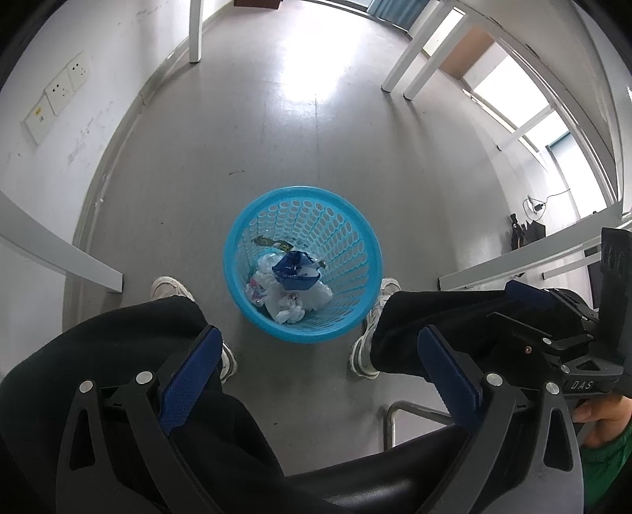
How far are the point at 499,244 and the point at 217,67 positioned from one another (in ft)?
5.269

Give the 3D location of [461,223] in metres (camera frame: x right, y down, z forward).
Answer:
(0.611, -0.168, 0.914)

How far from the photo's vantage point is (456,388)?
2.95 inches

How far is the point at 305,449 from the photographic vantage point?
0.502 metres

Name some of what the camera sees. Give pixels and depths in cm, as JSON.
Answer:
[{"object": "blue perforated plastic basket", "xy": [355, 253], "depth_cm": 48.2}]

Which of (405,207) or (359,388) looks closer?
(359,388)

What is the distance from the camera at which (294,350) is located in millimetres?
578

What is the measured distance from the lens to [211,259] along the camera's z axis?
0.577 metres

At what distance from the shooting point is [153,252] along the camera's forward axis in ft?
1.734

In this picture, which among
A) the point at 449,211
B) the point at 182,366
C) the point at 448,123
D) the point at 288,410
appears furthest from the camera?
the point at 448,123

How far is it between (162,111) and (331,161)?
2.227ft

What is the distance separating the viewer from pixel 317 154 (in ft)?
2.530

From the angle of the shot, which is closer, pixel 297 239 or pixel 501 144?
pixel 297 239

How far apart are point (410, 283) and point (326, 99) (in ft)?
2.700

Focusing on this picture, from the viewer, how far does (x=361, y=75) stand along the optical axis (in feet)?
3.437

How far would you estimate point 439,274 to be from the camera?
2.590 feet

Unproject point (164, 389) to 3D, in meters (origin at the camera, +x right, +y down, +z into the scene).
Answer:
(-0.055, 0.045, 0.065)

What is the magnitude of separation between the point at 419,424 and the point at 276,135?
1072 mm
